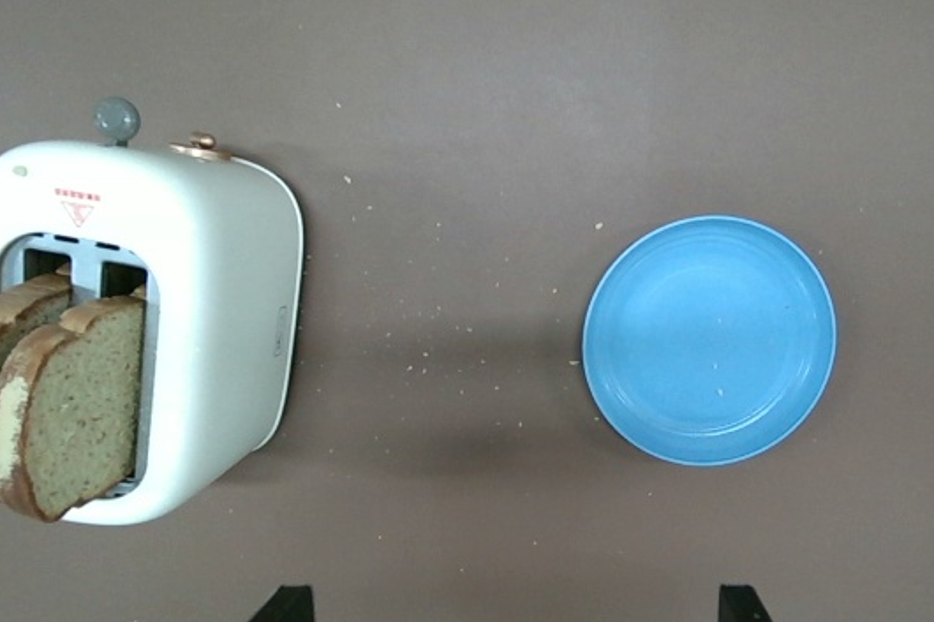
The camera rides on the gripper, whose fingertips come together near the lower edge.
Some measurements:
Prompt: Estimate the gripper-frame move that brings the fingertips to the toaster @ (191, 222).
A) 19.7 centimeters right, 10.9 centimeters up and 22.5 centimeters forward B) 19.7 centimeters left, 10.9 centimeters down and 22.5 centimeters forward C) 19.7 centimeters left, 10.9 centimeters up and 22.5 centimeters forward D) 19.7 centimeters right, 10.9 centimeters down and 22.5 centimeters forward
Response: C)

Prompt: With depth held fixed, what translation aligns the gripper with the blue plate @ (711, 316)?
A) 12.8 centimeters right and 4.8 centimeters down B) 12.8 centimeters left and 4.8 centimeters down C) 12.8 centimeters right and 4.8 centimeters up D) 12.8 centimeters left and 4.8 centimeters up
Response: C)

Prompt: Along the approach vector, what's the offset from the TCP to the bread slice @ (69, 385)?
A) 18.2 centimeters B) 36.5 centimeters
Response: A)

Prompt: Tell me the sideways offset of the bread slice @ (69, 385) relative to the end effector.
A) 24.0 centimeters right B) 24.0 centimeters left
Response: B)

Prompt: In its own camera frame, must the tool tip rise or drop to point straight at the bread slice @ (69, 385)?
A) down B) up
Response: B)

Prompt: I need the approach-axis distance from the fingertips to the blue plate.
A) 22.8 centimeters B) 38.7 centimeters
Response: B)

